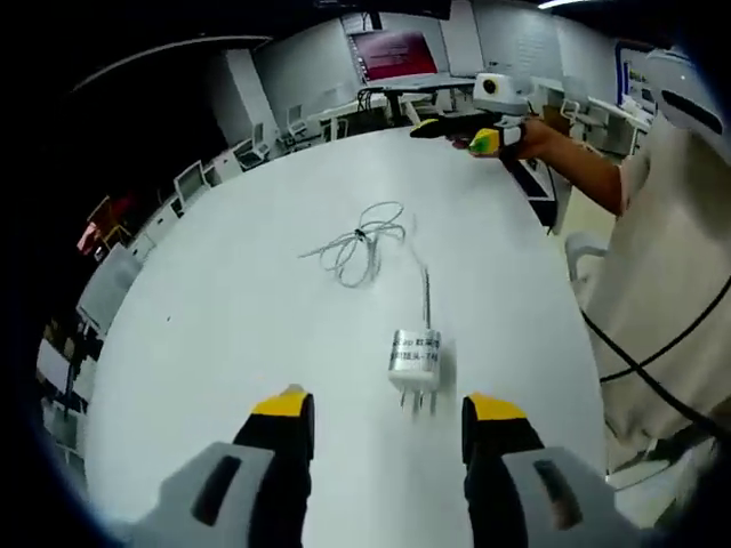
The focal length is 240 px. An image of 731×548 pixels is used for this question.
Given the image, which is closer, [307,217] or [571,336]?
[571,336]

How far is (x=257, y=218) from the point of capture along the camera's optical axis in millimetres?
444

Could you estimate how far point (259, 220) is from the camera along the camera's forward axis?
433mm

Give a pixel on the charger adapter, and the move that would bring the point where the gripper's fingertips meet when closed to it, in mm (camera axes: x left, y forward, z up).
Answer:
(415, 355), offset (-25, 35, 0)

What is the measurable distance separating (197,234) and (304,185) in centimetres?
36.4

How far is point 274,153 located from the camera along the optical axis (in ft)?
10.637

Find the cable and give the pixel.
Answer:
(368, 242)

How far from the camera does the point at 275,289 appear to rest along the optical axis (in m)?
0.286

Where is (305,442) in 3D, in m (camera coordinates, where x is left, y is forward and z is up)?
(0.029, 0.072, -0.060)

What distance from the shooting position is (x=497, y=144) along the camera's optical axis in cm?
22.3

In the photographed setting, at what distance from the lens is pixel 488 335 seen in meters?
0.187

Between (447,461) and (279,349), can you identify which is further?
(279,349)

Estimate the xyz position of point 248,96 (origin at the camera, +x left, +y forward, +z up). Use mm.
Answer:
(2095, 2447, 2892)

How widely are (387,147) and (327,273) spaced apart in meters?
0.414

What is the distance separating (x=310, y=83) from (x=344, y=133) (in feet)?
8.121

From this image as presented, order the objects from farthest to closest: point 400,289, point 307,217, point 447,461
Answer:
point 307,217
point 400,289
point 447,461

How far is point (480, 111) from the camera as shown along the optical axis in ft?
0.916

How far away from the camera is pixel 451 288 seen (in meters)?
0.227

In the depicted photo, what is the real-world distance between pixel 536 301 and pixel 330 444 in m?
0.219
